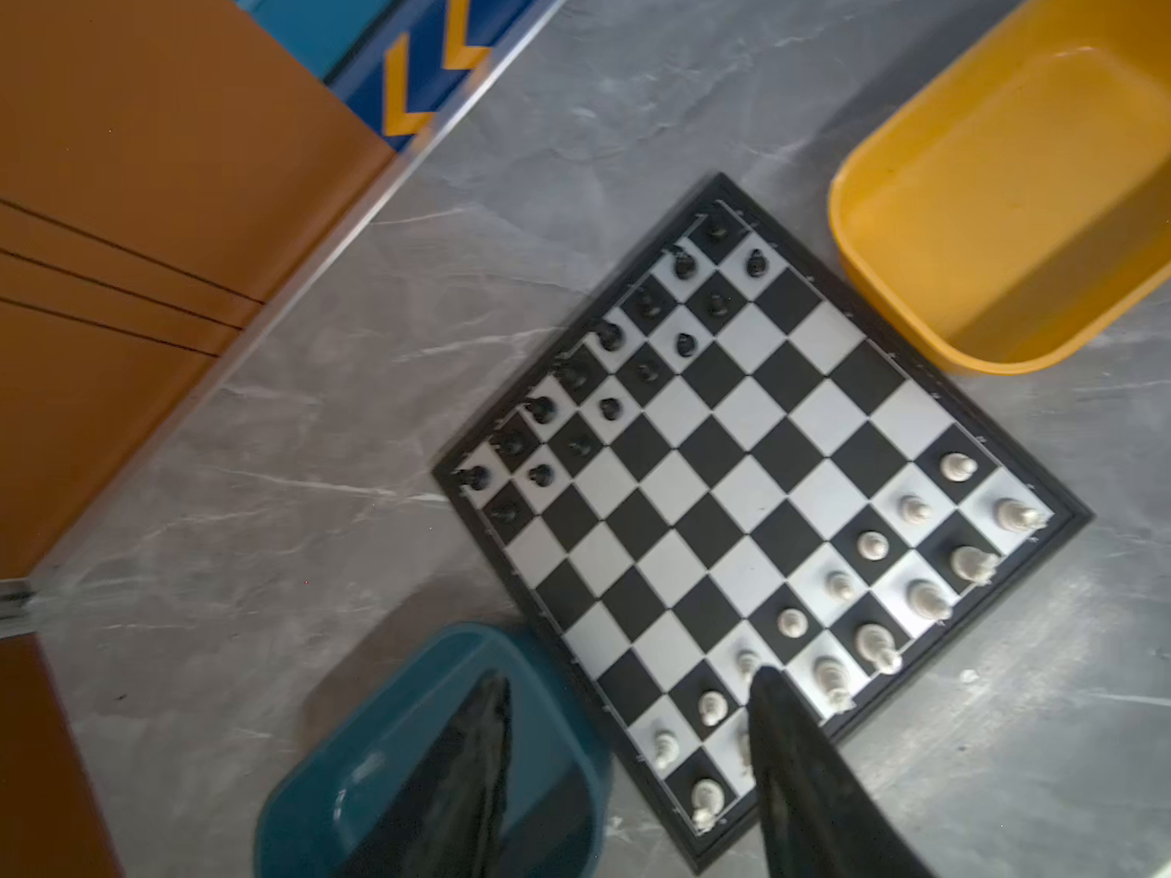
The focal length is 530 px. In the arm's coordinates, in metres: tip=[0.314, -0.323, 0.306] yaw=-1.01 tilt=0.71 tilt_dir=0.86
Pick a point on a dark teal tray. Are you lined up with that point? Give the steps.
Dark teal tray: pixel (352, 751)
Spot straight below the gripper: (727, 568)
Error right in the picture ~ -0.286 m
Error up in the picture ~ -0.128 m
Picture right, in the arm's axes = (cos(yaw), sin(yaw)) = (cos(-1.01), sin(-1.01)) = (0.532, -0.847)
Picture up, in the arm's axes = (-sin(yaw), cos(yaw)) = (0.847, 0.532)
Move = error right * picture right + error up * picture up = -0.286 * (0.532, -0.847) + (-0.128) * (0.847, 0.532) = (-0.261, 0.174) m
Goal = tip + move = (0.314, -0.323) + (-0.261, 0.174) = (0.053, -0.149) m
Distance to move = sqrt((-0.261)**2 + 0.174**2) = 0.314 m
Lined up (within 0.02 m)? 0.314 >= 0.02, so no
